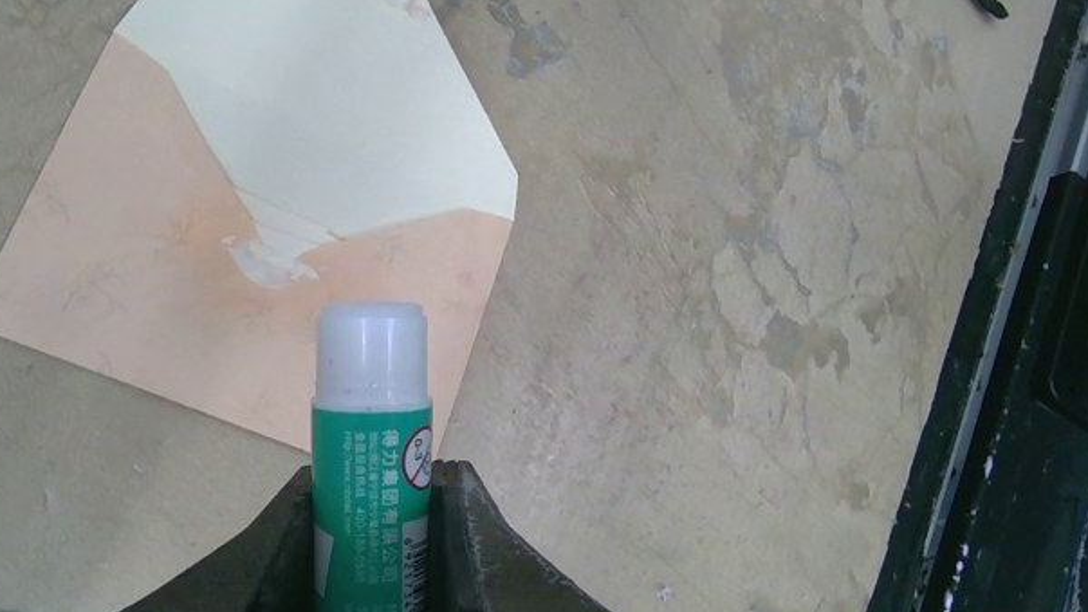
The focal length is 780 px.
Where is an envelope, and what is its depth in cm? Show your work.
Location: (278, 174)
Endpoints: (76, 104), (499, 262)
Size in pixels = √((499 - 76)² + (262 - 104)²) = 452 px
Real size ≈ 16.1 cm
Depth = focal length · real size / size in pixels = 780 · 16.1 / 452 = 27.8 cm
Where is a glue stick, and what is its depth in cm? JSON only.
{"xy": [370, 349], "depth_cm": 11.7}
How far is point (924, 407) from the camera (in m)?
0.362
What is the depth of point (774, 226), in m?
0.349
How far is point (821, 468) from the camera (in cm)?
33.9
